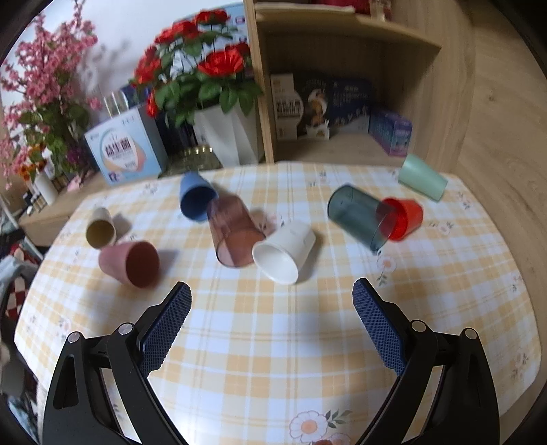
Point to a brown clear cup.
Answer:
[232, 233]

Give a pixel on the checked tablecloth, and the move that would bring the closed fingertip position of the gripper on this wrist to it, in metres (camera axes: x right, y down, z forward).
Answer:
(274, 359), offset (0.004, 0.110, 0.072)

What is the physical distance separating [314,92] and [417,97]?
0.311 meters

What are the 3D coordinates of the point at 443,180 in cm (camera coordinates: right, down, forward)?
(35.8, -9.7, 31.8)

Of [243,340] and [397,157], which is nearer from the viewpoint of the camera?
[243,340]

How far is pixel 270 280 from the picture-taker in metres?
0.277

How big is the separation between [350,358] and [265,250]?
0.169 metres

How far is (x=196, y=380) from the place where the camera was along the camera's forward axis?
7.31 inches

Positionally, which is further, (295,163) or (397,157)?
(397,157)

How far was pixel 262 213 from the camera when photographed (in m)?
0.374

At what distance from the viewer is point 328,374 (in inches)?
7.14

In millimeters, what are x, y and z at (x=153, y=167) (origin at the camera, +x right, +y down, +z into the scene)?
(-377, -194, 593)

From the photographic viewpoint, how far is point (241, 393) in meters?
0.175

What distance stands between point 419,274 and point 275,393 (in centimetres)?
24.8

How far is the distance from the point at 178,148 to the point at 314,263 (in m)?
0.657

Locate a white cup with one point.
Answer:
[284, 252]

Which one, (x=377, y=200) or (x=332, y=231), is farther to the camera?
(x=332, y=231)

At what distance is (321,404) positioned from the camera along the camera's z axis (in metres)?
0.157

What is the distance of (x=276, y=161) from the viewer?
0.499 m

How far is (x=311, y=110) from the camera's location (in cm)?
56.9
